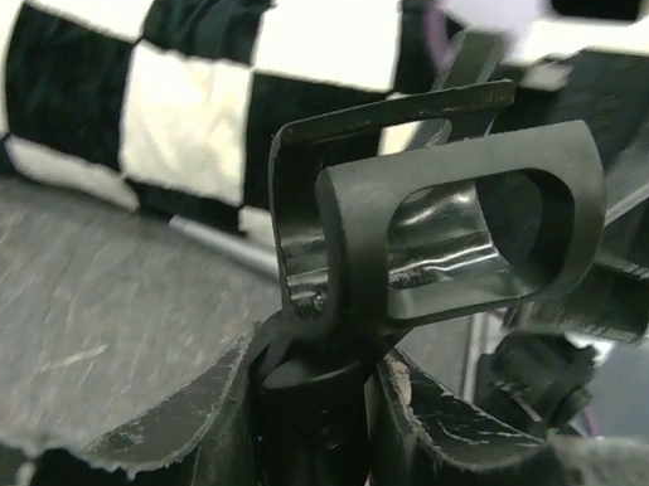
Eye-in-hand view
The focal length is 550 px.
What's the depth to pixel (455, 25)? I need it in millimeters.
601 mm

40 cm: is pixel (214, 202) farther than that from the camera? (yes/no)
yes

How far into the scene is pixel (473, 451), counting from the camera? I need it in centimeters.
6.5 cm

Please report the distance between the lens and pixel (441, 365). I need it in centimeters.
63.3 cm

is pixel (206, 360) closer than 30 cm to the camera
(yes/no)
no

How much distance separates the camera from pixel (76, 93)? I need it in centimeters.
61.0 cm

